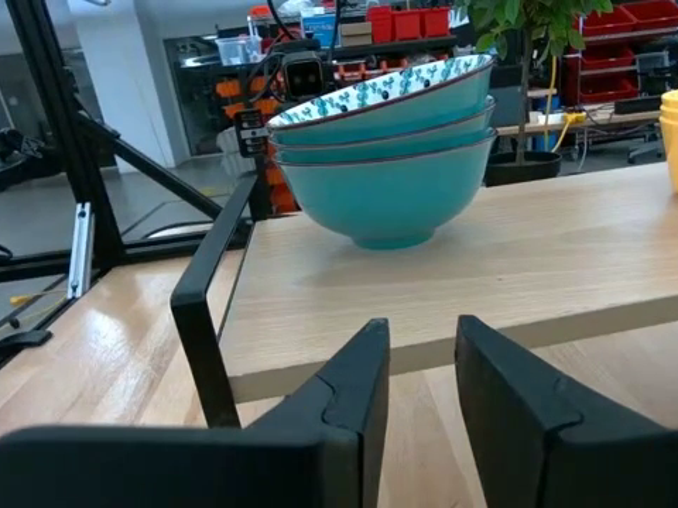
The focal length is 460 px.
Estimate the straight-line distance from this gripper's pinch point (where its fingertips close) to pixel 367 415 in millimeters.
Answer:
48

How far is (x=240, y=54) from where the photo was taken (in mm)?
2907

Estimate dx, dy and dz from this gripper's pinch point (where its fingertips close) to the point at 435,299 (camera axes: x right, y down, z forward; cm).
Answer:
(2.3, 0.0, 8.4)

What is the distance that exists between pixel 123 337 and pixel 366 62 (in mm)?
2211

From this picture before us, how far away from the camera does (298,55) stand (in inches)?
22.18

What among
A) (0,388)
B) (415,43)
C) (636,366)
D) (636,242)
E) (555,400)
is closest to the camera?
(555,400)

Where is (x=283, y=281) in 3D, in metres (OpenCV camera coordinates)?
(-0.028, 0.014, 0.235)

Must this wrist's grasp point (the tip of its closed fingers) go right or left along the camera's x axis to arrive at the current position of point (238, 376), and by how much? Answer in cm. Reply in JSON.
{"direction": "left", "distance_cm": 5.4}

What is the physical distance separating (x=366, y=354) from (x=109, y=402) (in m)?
0.42

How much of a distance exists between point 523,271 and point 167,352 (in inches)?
15.86

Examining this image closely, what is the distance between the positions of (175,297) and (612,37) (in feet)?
13.74

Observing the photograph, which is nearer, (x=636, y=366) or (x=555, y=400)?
(x=555, y=400)

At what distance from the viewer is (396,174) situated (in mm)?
204

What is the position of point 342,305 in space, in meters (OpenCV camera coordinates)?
(0.002, 0.023, 0.200)

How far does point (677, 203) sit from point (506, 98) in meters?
2.45

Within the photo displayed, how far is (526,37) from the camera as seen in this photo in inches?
23.85

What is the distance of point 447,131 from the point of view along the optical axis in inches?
7.95

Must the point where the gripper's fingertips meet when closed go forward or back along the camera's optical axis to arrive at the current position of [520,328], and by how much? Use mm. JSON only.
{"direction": "forward", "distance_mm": 58}

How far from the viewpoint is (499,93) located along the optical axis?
2.46 m

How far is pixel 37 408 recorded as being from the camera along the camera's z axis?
0.44 m

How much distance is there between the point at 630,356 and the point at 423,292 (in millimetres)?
240

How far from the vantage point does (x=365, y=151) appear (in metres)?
0.20

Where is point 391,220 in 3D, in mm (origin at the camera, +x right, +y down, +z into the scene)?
(26, -16, 222)

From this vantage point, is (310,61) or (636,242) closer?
(636,242)

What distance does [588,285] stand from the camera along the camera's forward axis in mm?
184

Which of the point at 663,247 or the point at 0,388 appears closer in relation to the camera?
the point at 663,247

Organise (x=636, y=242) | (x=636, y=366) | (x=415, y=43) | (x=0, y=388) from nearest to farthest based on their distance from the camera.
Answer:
(x=636, y=242), (x=636, y=366), (x=0, y=388), (x=415, y=43)
